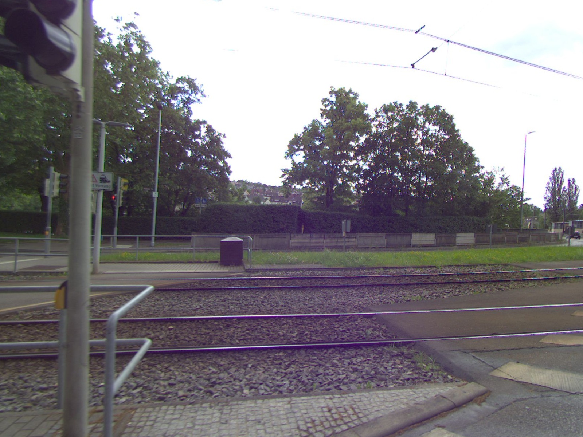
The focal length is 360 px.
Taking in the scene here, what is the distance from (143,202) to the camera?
1184 inches

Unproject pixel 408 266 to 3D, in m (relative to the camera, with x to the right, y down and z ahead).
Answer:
(3.96, 1.55, 11.89)

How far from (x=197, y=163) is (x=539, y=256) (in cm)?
2179

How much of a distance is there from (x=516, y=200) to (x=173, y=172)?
31.0m

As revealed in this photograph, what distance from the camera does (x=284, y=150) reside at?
93.7 feet

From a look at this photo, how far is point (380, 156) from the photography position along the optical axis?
25799 millimetres

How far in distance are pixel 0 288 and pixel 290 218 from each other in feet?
62.0

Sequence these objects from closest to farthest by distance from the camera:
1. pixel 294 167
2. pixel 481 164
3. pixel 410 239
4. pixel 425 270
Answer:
pixel 425 270 < pixel 410 239 < pixel 294 167 < pixel 481 164

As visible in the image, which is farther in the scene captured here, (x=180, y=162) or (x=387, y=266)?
(x=180, y=162)

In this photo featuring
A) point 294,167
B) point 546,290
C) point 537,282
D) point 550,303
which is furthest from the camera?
point 294,167

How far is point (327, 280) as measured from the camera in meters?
9.05

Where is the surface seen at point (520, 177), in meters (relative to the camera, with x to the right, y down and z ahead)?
(22.16, -3.81, 33.68)

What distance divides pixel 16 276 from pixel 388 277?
9117 millimetres

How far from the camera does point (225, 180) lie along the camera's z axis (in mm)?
27328

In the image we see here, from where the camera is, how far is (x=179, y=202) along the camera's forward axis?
29.2 m

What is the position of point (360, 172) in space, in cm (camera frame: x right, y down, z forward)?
(518, -330, 2641)

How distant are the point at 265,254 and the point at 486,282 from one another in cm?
691

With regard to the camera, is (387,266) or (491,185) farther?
(491,185)

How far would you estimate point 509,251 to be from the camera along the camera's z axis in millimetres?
15085

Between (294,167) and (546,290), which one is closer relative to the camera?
(546,290)

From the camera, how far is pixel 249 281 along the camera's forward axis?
8.90 metres

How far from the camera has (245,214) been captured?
82.8 feet

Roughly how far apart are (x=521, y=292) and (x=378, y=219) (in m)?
18.6
